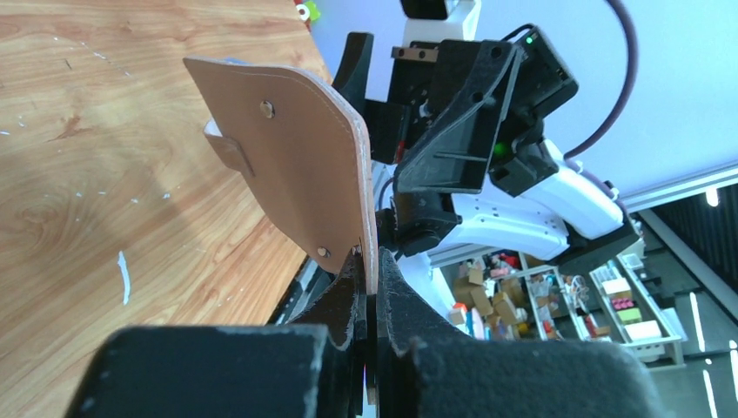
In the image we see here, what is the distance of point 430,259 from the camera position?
0.896 metres

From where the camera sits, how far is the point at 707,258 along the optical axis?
4121mm

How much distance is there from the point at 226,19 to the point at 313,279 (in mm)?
317

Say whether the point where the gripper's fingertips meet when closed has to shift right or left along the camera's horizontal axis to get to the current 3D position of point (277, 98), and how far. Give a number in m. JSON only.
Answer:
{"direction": "left", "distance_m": 0.034}

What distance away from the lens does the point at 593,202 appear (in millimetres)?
466

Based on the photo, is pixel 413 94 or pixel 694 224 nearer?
pixel 413 94

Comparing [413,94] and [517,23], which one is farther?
[517,23]

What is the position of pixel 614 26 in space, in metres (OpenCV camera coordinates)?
(0.398, -0.310, 0.619)

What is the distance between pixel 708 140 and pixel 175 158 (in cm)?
85.8

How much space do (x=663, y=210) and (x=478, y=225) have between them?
5575 mm

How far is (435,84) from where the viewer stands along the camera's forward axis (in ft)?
0.913

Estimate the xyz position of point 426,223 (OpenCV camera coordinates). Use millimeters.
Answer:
(62, 13, 467)

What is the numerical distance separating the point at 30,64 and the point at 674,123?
0.874 meters

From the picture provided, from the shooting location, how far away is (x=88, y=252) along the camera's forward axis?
0.722 ft

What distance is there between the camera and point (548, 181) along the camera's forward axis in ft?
1.372

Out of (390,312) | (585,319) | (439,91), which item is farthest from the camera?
(585,319)

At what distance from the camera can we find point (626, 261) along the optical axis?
4533 millimetres

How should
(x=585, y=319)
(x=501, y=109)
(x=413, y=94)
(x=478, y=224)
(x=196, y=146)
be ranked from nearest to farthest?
1. (x=501, y=109)
2. (x=413, y=94)
3. (x=196, y=146)
4. (x=478, y=224)
5. (x=585, y=319)

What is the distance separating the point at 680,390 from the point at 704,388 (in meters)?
0.186

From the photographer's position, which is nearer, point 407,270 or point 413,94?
point 413,94

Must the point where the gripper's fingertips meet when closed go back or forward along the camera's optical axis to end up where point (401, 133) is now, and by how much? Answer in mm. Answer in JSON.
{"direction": "forward", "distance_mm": 152}

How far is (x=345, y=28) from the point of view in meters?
0.698

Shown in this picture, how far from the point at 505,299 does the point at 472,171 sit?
438.8 cm

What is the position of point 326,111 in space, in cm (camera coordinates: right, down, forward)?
(-1.5, -3.2, 11.8)

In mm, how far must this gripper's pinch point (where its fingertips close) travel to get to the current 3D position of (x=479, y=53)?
168

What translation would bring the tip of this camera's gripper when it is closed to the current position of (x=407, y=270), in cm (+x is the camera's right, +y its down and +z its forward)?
(6.2, 9.3, 57.2)

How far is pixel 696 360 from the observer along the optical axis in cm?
367.5
